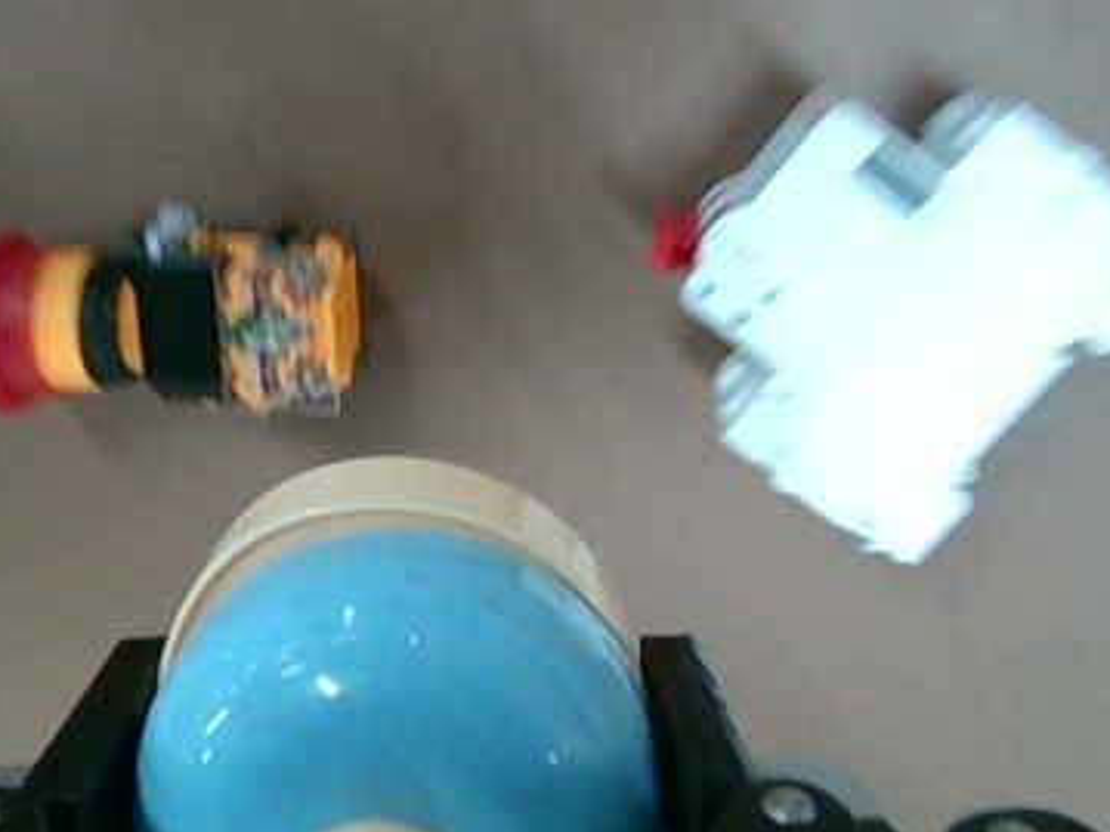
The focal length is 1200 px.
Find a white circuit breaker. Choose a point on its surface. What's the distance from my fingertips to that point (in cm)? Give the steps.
Where the fingertips would meet: at (407, 685), depth ≈ 16.4 cm
White circuit breaker: at (901, 289), depth ≈ 20.9 cm
Ahead = object depth - fingertip depth = 20.9 - 16.4 = 4.5 cm
Right of the fingertips ≈ 8.3 cm
Down from the fingertips ≈ -5.3 cm
Straight-line distance = sqrt(ahead^2 + right^2 + down^2) = sqrt(4.5^2 + 8.3^2 + (-5.3)^2) = 10.8 cm
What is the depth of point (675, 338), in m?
0.25
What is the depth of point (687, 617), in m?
0.27
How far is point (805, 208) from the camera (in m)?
0.21
